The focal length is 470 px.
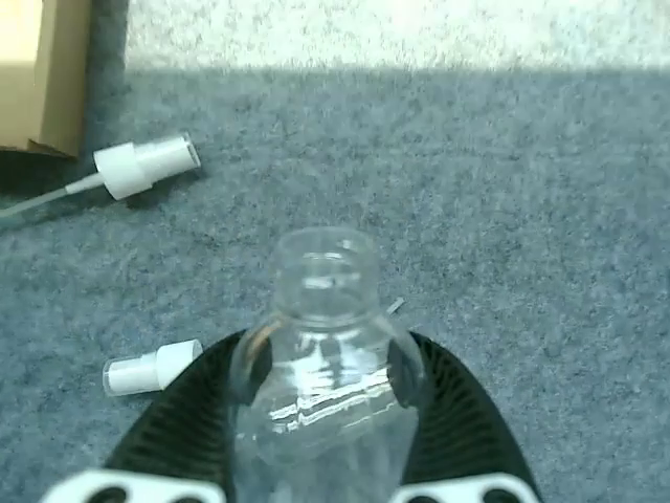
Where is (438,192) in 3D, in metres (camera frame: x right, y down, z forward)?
(0.048, -0.031, 0.245)

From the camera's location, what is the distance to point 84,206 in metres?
0.22

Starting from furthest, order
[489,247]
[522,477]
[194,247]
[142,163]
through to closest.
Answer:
1. [489,247]
2. [194,247]
3. [142,163]
4. [522,477]

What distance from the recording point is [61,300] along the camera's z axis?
22.0 centimetres

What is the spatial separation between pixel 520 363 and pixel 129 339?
0.20 meters

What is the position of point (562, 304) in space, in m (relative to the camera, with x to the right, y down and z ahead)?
(0.117, 0.028, 0.257)

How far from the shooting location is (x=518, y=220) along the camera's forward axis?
9.92 inches

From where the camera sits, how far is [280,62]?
23.3cm

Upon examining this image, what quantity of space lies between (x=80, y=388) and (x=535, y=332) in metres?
0.23

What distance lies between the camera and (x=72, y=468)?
0.735 feet

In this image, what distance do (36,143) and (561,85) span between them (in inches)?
9.84

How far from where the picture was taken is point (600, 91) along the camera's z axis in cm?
25.7

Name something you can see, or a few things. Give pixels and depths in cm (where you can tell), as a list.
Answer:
- carpet [525, 210]: 25.2 cm
- open-necked bottle [324, 277]

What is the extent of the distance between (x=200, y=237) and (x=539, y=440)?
0.685 feet

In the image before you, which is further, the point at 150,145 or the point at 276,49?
the point at 276,49

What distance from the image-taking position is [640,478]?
0.874 ft

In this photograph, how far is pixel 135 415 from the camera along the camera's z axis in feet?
0.75

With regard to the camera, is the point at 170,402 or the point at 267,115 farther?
the point at 267,115
